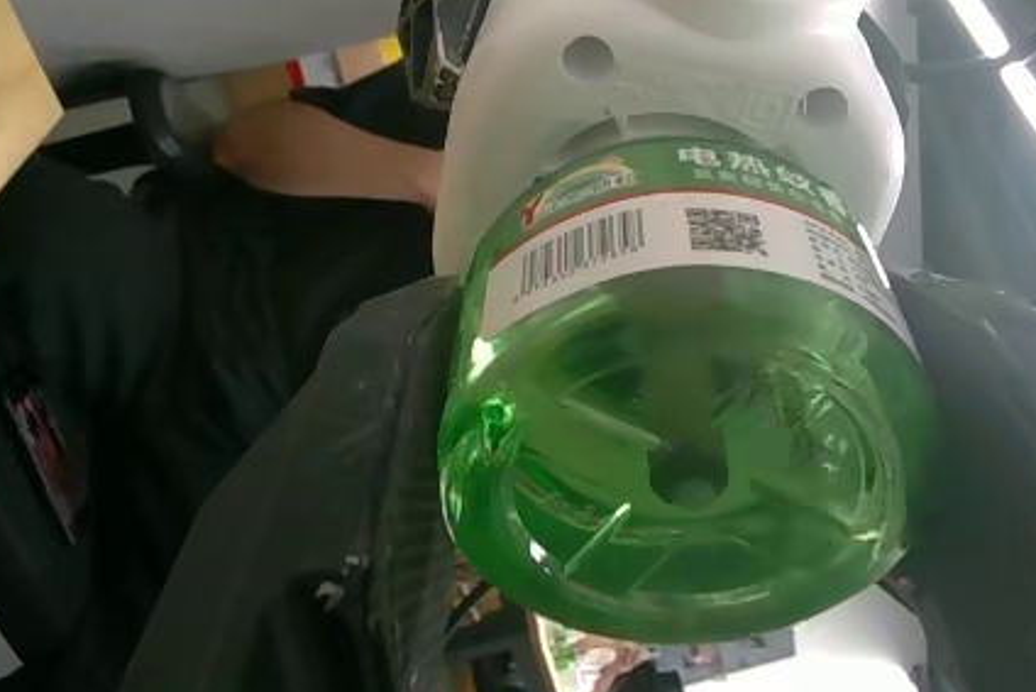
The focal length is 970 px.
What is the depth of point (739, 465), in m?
0.077
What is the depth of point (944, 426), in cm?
7.6
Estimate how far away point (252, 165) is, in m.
0.905
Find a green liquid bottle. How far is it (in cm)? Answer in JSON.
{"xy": [687, 421], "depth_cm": 7.5}
